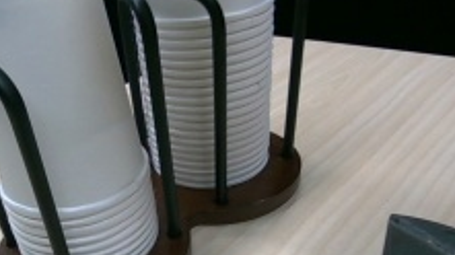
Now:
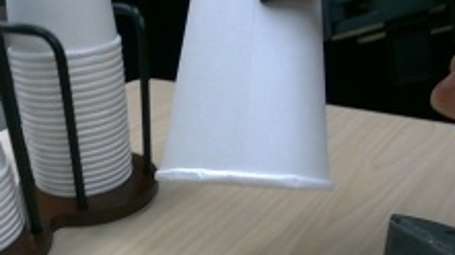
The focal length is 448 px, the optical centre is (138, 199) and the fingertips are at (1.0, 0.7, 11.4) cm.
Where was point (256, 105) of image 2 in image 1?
out of view
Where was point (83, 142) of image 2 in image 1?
[231, 125]
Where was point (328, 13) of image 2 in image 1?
out of view
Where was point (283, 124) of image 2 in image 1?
out of view
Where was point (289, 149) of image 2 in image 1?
out of view
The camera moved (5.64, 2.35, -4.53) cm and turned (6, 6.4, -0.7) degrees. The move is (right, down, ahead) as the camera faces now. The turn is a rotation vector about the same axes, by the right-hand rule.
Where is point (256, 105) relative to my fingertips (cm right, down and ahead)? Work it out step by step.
Same point in image 1: out of view, so can't triangulate
Depth ≈ 16.6 cm
Right of the camera = (x - centre x) × depth / focal length = (256 - 138) × 16.6 / 448 = 4.4 cm
Down from the camera = (y - centre y) × depth / focal length = (105 - 199) × 16.6 / 448 = -3.5 cm
From the fingertips = (right, down, depth) - fingertips = (4.4, -3.5, 16.6) - (1.0, 0.7, 11.4) = (3.4, -4.2, 5.2) cm
Would closing now pinch that exact spot? no
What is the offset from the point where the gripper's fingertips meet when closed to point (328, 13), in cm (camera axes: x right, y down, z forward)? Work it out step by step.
Same point in image 1: out of view, so can't triangulate
Depth ≈ 22.1 cm
Right of the camera ≈ 9.5 cm
Down from the camera ≈ -9.3 cm
From the fingertips = (right, down, depth) - fingertips = (9.5, -9.3, 22.1) - (1.0, 0.7, 11.4) = (8.5, -10.0, 10.7) cm
Would closing now pinch that exact spot? no
